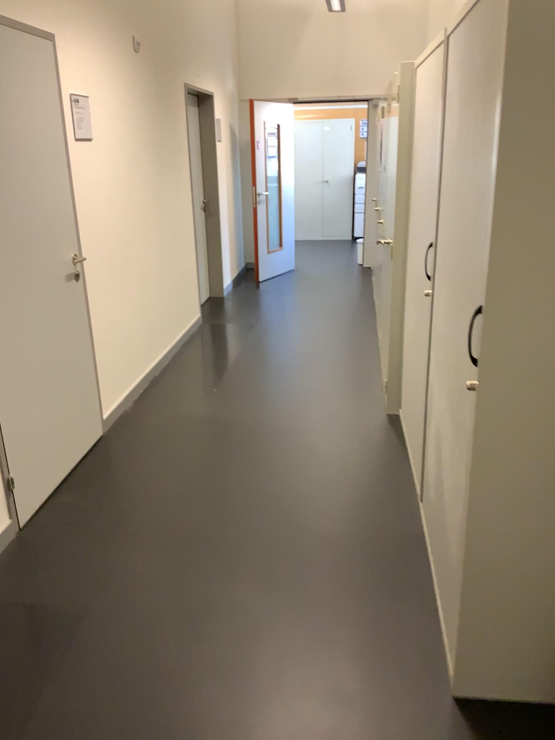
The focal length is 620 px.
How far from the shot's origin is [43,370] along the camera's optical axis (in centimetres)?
282

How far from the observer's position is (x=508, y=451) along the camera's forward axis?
1.53 metres

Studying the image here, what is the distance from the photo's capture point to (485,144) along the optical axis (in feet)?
4.69

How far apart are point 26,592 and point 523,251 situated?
6.61 ft

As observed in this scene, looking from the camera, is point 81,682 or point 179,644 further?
point 179,644

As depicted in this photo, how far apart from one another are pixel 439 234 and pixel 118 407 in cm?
263

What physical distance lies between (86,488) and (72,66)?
207 cm

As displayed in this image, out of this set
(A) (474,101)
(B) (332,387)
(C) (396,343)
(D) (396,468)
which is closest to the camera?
(A) (474,101)

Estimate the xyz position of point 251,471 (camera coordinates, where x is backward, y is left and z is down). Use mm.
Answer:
(-3059, 123, 544)

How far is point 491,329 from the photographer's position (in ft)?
4.72

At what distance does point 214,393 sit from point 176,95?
7.96 ft

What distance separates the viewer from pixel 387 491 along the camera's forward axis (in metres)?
2.84

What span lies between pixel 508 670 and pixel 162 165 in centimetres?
390

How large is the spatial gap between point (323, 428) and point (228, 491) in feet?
2.72

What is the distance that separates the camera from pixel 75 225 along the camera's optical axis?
121 inches

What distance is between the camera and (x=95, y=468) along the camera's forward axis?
311cm

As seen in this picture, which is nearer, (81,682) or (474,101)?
(474,101)

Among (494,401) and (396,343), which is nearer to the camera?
(494,401)

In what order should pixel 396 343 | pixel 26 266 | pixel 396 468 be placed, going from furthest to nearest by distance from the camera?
pixel 396 343 → pixel 396 468 → pixel 26 266

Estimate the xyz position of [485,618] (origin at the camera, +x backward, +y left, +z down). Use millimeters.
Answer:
(-1706, -581, 712)

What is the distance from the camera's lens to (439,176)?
7.28ft

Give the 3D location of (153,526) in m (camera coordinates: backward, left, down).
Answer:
(-2.62, 0.52, 0.70)

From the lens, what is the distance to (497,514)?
1595 mm
